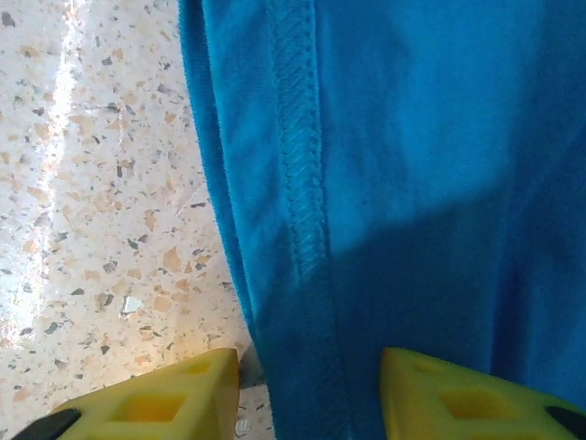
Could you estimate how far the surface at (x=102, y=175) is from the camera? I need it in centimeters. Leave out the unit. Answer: 8.3
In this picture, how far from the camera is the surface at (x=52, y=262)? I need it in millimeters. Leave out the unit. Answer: 84
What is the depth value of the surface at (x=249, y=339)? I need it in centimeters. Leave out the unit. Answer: 9.4
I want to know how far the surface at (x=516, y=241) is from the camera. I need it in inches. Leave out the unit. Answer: 3.8
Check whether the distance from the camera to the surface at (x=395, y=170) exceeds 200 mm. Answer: no
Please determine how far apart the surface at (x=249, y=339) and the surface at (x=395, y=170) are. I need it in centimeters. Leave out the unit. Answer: 5.3
